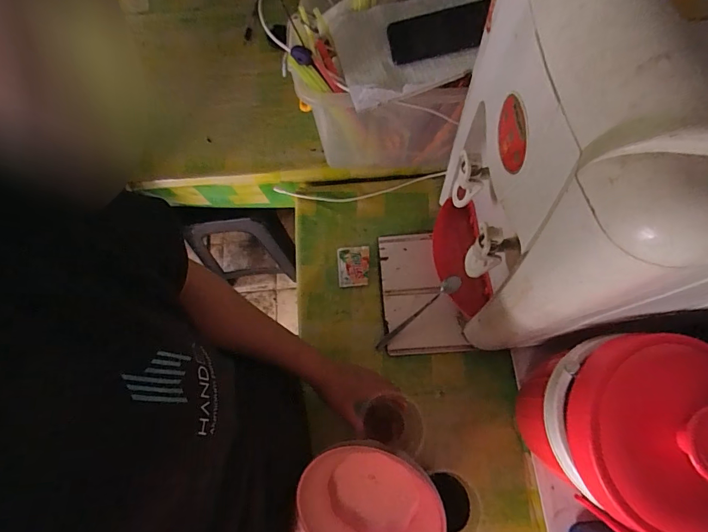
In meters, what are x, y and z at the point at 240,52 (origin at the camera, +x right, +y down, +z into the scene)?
(-0.247, -0.464, 0.857)

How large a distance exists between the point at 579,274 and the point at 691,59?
0.137m

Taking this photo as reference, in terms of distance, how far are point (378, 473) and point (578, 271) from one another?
0.937ft

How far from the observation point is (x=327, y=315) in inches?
26.71

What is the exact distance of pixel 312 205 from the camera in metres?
0.753

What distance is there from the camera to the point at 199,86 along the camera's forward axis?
0.849 meters

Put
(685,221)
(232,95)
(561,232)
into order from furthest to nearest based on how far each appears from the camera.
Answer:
(232,95) → (561,232) → (685,221)

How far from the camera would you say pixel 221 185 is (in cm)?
79.1

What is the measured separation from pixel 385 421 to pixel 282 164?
0.501m

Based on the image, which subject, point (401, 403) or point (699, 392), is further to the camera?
point (401, 403)

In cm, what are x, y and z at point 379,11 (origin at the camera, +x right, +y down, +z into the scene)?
(3.7, -37.1, 57.6)

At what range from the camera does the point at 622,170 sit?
0.723 feet

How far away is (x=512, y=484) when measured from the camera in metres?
0.591

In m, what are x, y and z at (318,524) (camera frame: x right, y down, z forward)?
(-0.033, 0.241, 0.368)

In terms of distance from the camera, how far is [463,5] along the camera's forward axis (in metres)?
0.548

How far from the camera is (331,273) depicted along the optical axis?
704mm

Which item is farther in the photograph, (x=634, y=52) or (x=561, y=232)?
(x=561, y=232)

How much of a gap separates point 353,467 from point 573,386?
0.810 ft

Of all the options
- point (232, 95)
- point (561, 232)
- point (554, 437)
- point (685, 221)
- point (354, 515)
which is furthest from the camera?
point (232, 95)

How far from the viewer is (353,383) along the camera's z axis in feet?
1.718

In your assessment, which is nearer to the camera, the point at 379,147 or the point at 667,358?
the point at 667,358

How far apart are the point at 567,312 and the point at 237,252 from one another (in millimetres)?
1316

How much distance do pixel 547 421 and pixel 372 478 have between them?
203mm
